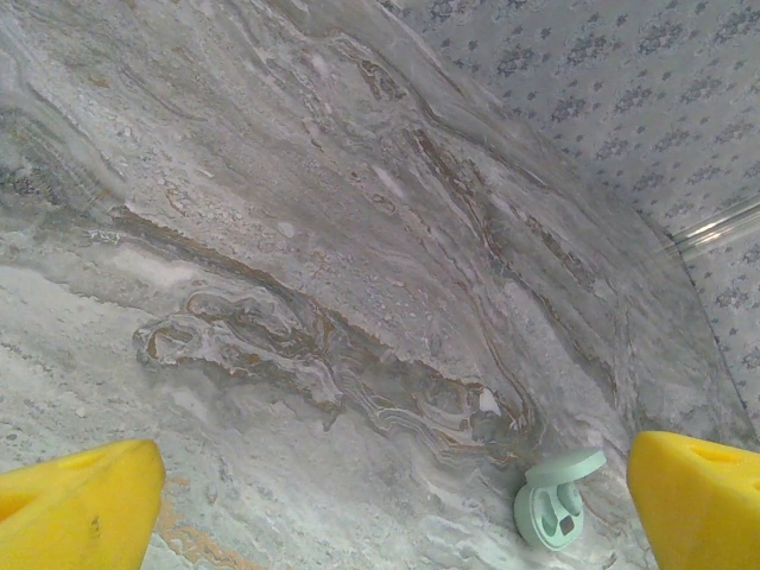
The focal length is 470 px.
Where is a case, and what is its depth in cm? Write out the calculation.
Location: (555, 500)
Endpoints: (537, 547), (568, 453)
Size in pixels = sqrt((568 - 537)^2 + (547 - 453)^2) = 99 px
Actual size ≈ 5.8 cm
Depth = focal length * actual size / size in pixels = 470 * 5.8 / 99 = 27.5 cm
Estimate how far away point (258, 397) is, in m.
0.220
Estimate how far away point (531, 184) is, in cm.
53.5
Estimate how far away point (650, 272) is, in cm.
67.8
